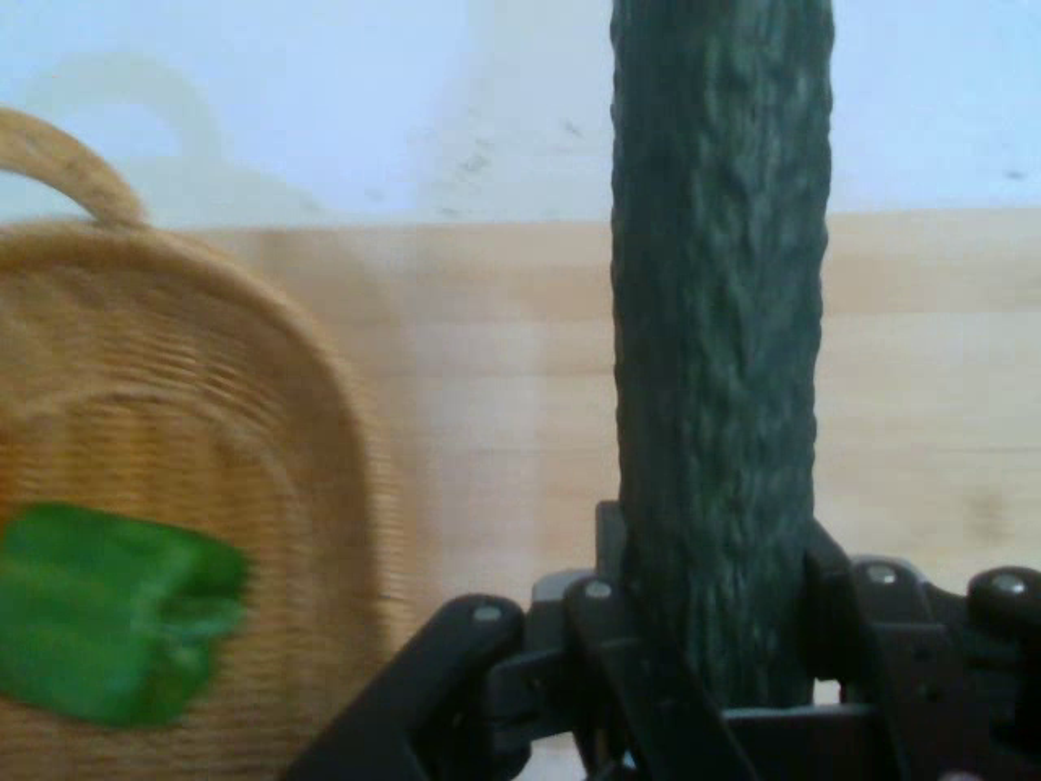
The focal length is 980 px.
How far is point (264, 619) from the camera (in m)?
0.332
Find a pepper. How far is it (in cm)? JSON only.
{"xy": [117, 606], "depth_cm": 31.4}
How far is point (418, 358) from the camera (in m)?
0.368
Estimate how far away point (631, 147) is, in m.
0.143
